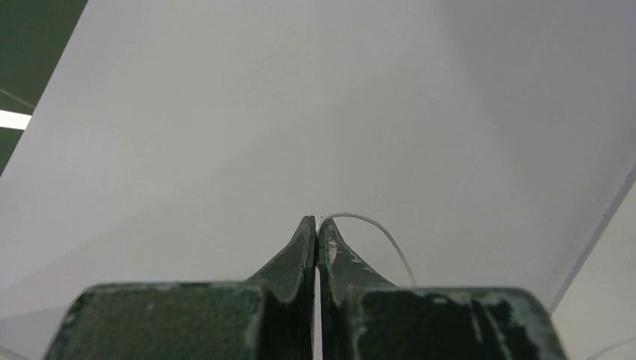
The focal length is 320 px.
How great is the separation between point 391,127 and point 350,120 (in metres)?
0.07

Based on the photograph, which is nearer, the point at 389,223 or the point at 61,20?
the point at 389,223

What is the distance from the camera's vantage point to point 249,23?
52.5cm

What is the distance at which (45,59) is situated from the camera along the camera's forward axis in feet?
2.10

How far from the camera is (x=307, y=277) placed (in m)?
0.08

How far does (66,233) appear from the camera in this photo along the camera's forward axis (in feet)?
1.79

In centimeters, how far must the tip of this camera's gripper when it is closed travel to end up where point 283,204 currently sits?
41.1

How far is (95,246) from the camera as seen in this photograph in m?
0.55

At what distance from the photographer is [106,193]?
542 millimetres

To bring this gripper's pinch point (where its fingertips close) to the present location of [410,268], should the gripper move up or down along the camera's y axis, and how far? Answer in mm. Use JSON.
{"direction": "down", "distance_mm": 134}

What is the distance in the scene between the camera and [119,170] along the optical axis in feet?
1.77

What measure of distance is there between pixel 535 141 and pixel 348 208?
343 millimetres

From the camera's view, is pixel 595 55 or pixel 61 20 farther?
pixel 61 20

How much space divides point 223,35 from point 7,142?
49.3 cm

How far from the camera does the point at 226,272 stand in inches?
22.08

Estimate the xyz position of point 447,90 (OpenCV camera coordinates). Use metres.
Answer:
(0.209, -0.153, 0.544)

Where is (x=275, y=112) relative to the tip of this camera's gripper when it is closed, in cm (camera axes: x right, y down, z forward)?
(-7.7, -13.3, 39.1)

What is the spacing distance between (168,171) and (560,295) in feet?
2.31

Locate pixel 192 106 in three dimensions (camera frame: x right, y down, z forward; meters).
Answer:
(-0.217, -0.124, 0.535)

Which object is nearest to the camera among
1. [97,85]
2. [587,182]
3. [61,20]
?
[97,85]

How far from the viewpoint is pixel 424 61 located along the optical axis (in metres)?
0.54

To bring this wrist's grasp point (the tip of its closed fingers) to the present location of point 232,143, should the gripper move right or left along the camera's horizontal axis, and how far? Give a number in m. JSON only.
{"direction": "left", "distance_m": 0.150}

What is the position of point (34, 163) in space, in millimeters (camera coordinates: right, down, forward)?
(-480, -30, 532)

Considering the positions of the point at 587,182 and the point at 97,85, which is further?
the point at 587,182

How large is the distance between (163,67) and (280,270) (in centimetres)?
54.9

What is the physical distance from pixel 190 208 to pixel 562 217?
2.116ft

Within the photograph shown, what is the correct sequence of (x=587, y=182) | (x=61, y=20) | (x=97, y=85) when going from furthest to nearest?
1. (x=61, y=20)
2. (x=587, y=182)
3. (x=97, y=85)
